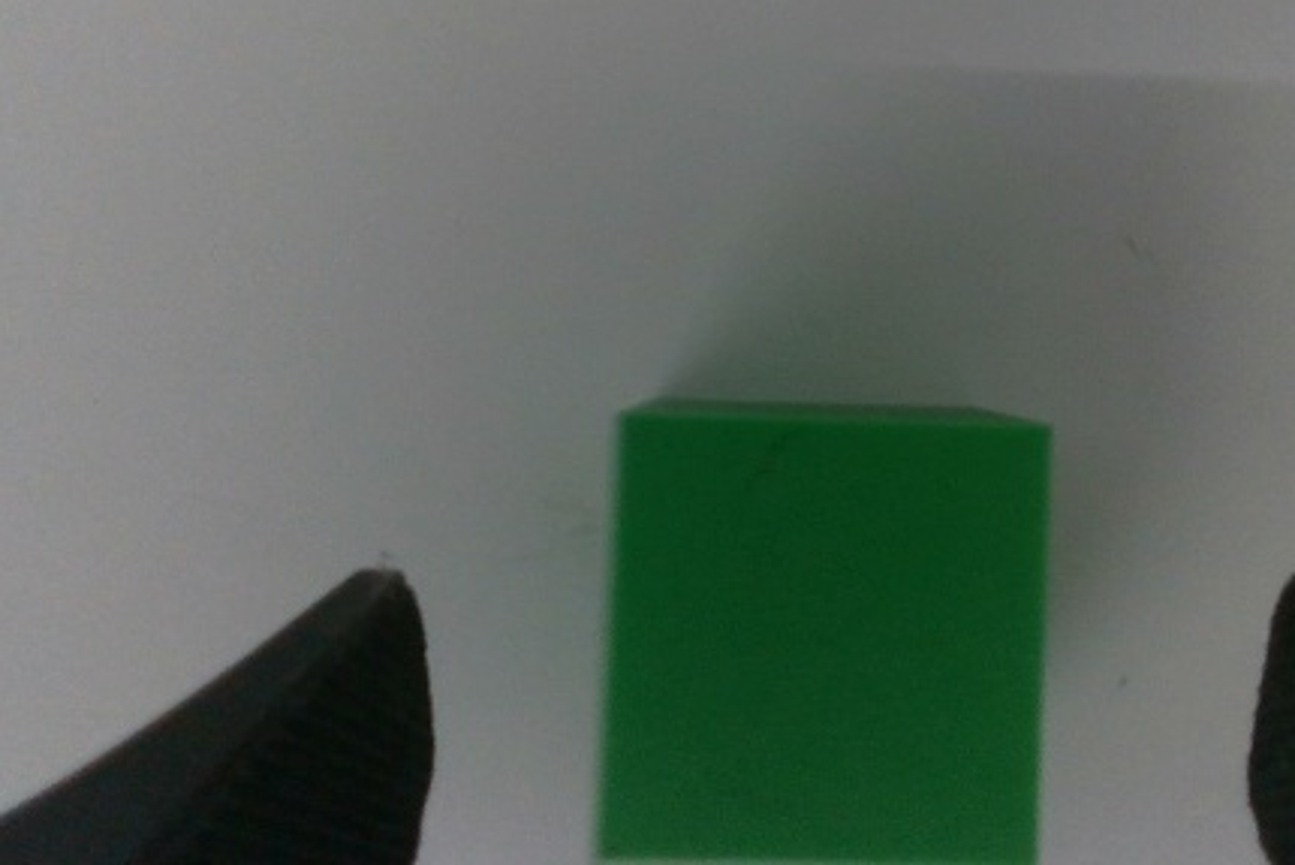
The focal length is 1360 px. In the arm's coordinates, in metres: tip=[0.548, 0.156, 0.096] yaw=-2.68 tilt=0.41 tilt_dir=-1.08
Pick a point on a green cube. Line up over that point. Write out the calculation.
Green cube: pixel (829, 631)
Spot straight below the gripper: (828, 617)
Error right in the image ≈ 0.000 m
Error up in the image ≈ -0.001 m
Image right, in the arm's axes = (cos(yaw), sin(yaw)) = (cos(-2.68), sin(-2.68)) = (-0.895, -0.445)
Image up, in the arm's axes = (-sin(yaw), cos(yaw)) = (0.445, -0.895)
Move = error right × image right + error up × image up = 0.000 × (-0.895, -0.445) + (-0.001) × (0.445, -0.895) = (0.000, 0.001) m
New position = tip + move = (0.548, 0.156) + (0.000, 0.001) = (0.548, 0.157) m
Distance to move = √(0.000² + 0.001²) = 0.001 m
Lined up to begin with (within 0.02 m)? 0.001 < 0.02, so yes
